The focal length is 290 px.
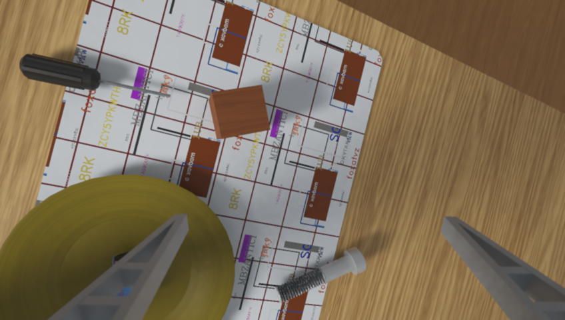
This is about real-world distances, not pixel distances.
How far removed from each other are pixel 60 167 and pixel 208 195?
143 millimetres

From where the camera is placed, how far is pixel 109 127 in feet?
0.967

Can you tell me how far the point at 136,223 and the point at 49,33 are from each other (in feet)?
0.654

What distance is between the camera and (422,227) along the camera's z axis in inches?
16.60

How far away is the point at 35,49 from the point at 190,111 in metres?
0.147

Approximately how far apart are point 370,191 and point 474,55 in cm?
168.8

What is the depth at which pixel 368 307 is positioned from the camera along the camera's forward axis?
40.3cm

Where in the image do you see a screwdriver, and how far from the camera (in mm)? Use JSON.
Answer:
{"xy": [68, 74], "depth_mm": 263}

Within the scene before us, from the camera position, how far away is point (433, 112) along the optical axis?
16.34 inches

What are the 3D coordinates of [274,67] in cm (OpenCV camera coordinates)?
(-1.0, -10.8, 34.1)

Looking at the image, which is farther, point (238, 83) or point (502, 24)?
point (502, 24)

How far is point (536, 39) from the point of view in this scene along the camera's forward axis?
1.768 meters

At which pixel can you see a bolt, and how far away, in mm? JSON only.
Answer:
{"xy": [323, 275], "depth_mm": 350}

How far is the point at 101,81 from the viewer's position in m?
0.279

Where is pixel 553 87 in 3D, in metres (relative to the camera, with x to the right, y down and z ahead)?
(1.696, -0.457, 1.838)

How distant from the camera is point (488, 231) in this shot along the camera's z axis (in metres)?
0.461

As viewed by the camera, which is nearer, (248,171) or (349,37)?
(248,171)

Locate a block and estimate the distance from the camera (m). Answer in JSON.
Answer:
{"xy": [238, 111], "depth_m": 0.276}

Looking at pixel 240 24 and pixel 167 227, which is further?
pixel 240 24

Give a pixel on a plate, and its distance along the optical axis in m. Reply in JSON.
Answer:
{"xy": [106, 231], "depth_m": 0.296}

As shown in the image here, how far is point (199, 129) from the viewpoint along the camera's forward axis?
321 millimetres
